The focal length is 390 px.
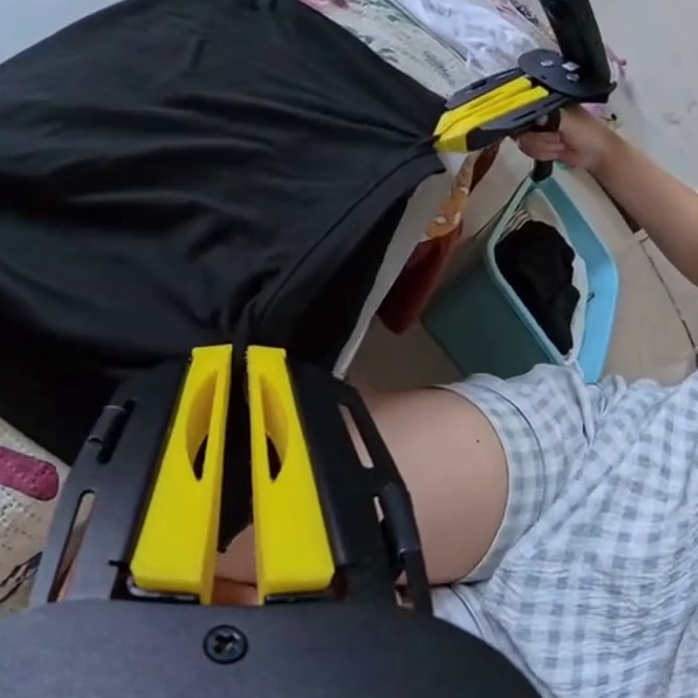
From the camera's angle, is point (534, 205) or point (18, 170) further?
point (534, 205)

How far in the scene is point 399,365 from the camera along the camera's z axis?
40.99 inches

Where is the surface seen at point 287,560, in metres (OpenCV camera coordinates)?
(-0.009, 0.039, 0.065)

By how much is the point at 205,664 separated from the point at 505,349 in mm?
941

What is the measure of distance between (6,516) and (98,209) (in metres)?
0.223

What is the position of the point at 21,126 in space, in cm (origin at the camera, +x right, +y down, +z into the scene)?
(-24.7, -18.4, 19.6)

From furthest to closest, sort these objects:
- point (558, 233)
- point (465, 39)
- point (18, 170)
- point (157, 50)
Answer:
point (558, 233)
point (465, 39)
point (157, 50)
point (18, 170)

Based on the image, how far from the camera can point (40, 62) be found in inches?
8.77

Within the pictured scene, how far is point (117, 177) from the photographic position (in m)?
0.227

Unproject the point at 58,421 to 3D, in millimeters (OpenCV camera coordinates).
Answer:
(-175, 47, 187)

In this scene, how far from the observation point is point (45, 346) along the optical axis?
18.7 centimetres

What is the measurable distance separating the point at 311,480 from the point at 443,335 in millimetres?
1012

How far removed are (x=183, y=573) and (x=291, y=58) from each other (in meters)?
0.476

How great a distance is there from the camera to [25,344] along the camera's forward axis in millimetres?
181

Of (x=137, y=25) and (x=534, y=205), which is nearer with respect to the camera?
(x=137, y=25)

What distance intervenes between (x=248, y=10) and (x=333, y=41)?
0.382 ft

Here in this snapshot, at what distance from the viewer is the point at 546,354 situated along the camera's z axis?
80.8 centimetres

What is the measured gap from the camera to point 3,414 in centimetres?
17.1

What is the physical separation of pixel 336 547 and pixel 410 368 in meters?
1.000

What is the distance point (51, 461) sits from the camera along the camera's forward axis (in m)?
0.185

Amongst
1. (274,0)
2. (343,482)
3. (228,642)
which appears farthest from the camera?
(274,0)

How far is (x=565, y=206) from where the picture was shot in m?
1.149

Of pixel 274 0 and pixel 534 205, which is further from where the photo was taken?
pixel 534 205
